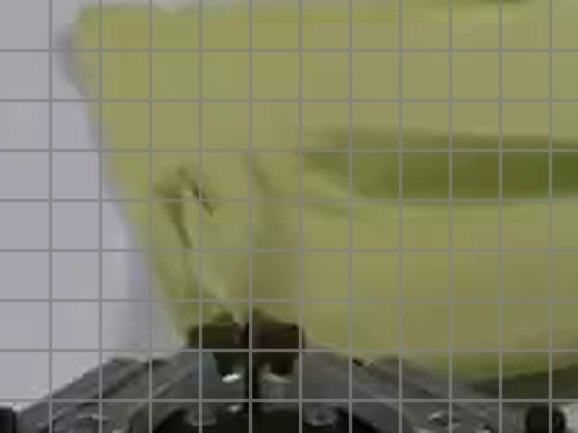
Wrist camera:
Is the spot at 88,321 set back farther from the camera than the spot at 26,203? No.
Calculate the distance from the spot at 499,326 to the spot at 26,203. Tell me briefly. My estimate is 0.174 m.
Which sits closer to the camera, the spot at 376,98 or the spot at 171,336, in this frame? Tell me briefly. The spot at 171,336 is closest.
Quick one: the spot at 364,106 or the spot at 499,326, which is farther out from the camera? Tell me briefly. I think the spot at 364,106.
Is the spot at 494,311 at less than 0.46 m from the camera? Yes.
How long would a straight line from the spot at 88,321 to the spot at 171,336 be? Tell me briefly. Approximately 0.027 m.
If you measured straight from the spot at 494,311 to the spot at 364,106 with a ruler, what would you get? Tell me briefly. Just about 0.138 m.
